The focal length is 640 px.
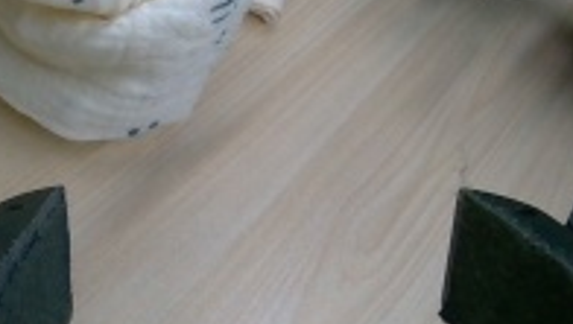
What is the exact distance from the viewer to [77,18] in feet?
0.474

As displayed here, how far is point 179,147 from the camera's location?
204 millimetres

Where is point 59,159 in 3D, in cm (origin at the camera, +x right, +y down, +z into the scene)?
(-6.6, -0.1, 17.9)

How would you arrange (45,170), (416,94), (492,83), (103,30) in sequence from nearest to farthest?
1. (103,30)
2. (45,170)
3. (416,94)
4. (492,83)

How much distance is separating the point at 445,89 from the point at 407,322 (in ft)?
0.389

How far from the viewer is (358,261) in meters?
0.227

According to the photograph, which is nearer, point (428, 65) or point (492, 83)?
point (428, 65)

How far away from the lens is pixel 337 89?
10.19 inches

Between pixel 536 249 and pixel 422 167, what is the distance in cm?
18.5

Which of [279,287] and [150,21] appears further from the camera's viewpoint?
[279,287]

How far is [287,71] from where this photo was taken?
0.248 metres

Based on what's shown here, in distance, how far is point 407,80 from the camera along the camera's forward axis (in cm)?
28.7

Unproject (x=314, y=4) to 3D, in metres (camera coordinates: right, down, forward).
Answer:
(0.011, -0.066, 0.274)

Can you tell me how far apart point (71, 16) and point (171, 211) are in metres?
0.071

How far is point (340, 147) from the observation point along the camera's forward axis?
24.6cm

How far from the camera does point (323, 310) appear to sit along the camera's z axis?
210 millimetres

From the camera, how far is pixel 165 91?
16.5cm

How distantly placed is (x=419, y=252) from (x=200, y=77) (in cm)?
11.8

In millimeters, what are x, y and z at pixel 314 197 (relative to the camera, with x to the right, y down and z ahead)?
(9, 13, 228)

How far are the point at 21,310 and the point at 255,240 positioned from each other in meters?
0.133

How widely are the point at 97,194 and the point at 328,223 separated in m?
0.084

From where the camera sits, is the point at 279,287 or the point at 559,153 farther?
the point at 559,153

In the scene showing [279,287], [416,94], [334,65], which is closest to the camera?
[279,287]
